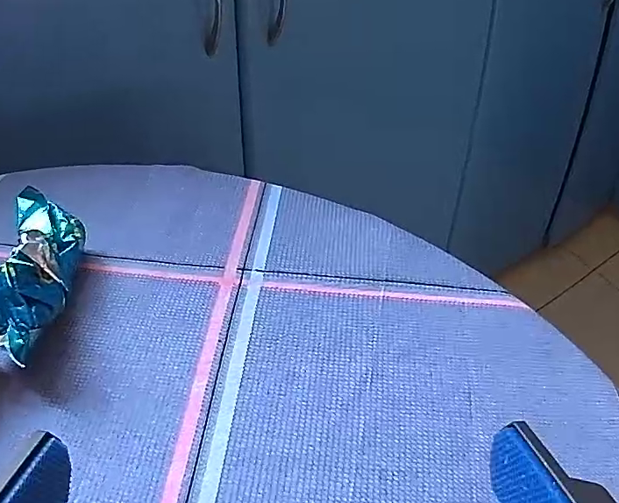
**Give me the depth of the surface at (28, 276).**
7.6 inches

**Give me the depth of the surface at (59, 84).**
15.5 inches

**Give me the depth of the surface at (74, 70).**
15.5 inches

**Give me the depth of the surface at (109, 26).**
15.4 inches

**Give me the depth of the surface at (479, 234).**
37.3 inches

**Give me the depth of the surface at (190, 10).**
16.7 inches

